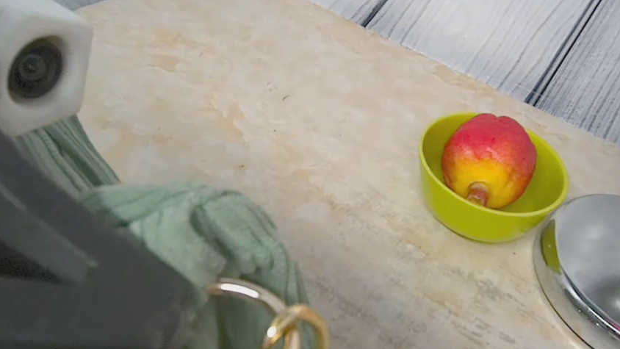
Q: would the red-yellow fruit at pixel (488, 156) be more than 3.2 centimeters across
(Y/N)
A: Y.
